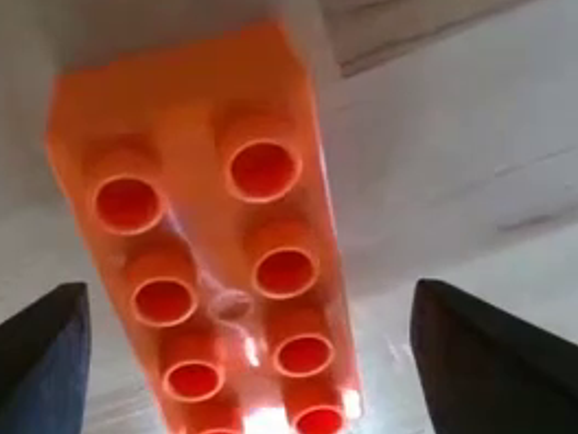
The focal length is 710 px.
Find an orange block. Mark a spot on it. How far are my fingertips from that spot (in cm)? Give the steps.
Where the fingertips would meet: pixel (261, 313), depth ≈ 10.9 cm
Orange block: pixel (182, 126), depth ≈ 8.4 cm
Ahead = object depth - fingertip depth = 8.4 - 10.9 = -2.5 cm
Right of the fingertips ≈ -1.2 cm
Down from the fingertips ≈ -2.6 cm
Distance = sqrt(ahead^2 + right^2 + down^2) = sqrt((-2.5)^2 + (-1.2)^2 + (-2.6)^2) = 3.8 cm
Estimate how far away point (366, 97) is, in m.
0.105
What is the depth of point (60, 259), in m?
0.118
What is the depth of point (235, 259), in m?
0.093
